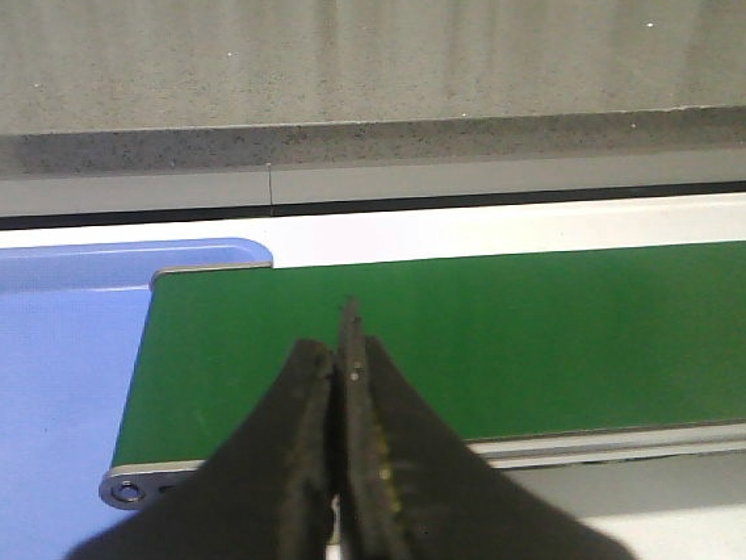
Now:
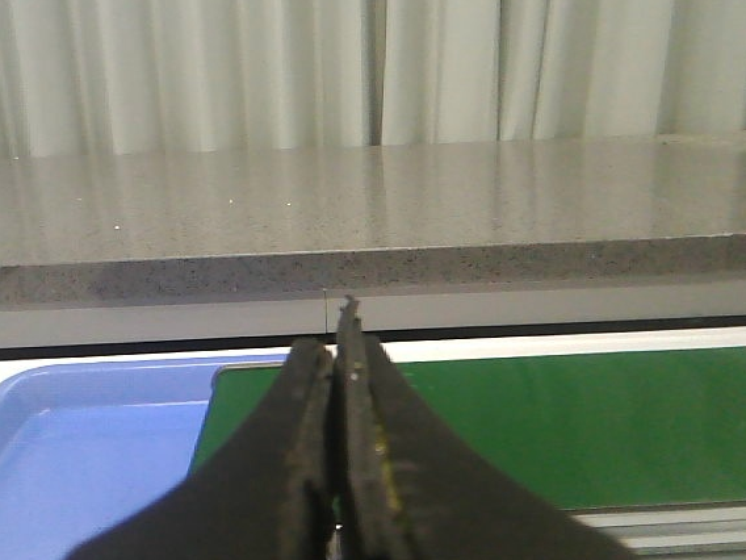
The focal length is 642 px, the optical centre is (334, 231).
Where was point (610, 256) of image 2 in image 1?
[562, 130]
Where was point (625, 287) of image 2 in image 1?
[573, 160]
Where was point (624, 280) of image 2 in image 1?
[573, 153]
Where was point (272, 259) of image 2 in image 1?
[211, 133]
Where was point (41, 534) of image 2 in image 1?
out of view
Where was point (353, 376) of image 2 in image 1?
on the gripper
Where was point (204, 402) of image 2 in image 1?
[146, 288]
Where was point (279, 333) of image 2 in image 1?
[222, 205]
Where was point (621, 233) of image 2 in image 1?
[577, 105]
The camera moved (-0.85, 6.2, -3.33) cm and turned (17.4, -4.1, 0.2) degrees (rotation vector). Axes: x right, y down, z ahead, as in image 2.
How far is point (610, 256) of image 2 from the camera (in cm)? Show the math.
Same point in image 1: (562, 130)
Lens distortion: small
Corrected for the turn = (562, 130) rotated by (-17.4, 4.1, -0.2) degrees = (615, 326)
Parallax in y = 326 − 256 = 70 px
Pixels from centre = 326 − 231 = 95 px
Depth = (focal length × move down − pixels from centre × move ahead) ÷ parallax = (642 × 6.2 − 95 × (-3.33)) ÷ 70 = (3980.4 − (-316.35)) ÷ 70 = 4296.75 ÷ 70 = 61.4 cm
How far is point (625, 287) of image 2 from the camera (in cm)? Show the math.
Same point in image 1: (573, 160)
Lens distortion: small
Corrected for the turn = (573, 160) rotated by (-17.4, 4.1, -0.2) degrees = (631, 357)
Parallax in y = 357 − 287 = 70 px
Pixels from centre = 357 − 231 = 126 px
Depth = (focal length × move down − pixels from centre × move ahead) ÷ parallax = (642 × 6.2 − 126 × (-3.33)) ÷ 70 = (3980.4 − (-419.58)) ÷ 70 = 4399.98 ÷ 70 = 62.9 cm
